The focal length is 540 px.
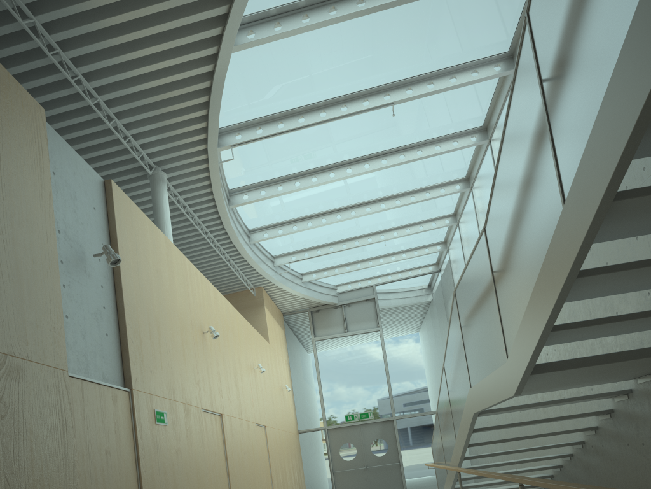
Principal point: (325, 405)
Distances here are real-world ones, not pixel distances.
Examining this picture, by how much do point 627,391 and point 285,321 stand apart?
38.4 ft

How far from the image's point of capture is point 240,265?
11.5 m

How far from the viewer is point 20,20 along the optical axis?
172 inches

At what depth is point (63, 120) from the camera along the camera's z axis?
591 cm

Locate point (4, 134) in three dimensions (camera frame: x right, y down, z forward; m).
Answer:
(-2.15, -1.82, 3.61)

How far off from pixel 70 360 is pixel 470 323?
3391mm

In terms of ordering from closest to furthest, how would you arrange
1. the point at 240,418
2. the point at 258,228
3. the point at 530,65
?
1. the point at 530,65
2. the point at 240,418
3. the point at 258,228

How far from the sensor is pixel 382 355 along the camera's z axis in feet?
51.2

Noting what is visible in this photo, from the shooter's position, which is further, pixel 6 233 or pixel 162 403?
pixel 162 403

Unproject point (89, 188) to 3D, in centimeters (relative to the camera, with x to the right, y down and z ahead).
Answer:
(-214, -197, 490)

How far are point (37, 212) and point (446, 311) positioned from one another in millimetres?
12866

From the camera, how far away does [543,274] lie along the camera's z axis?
2808 mm

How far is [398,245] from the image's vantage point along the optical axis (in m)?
13.6

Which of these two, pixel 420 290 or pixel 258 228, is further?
pixel 420 290

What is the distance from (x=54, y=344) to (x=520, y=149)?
3258mm

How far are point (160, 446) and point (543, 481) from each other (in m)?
3.78

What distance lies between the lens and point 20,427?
3.33 m

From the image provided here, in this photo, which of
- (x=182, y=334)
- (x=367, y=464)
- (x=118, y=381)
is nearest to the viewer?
(x=118, y=381)

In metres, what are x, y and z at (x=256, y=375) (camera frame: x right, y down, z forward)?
(-1.38, -0.61, 10.78)

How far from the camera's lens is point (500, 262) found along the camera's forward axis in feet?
12.0

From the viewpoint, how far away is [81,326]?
14.4 feet

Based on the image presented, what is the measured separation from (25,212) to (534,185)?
10.8 feet

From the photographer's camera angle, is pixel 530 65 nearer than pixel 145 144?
Yes
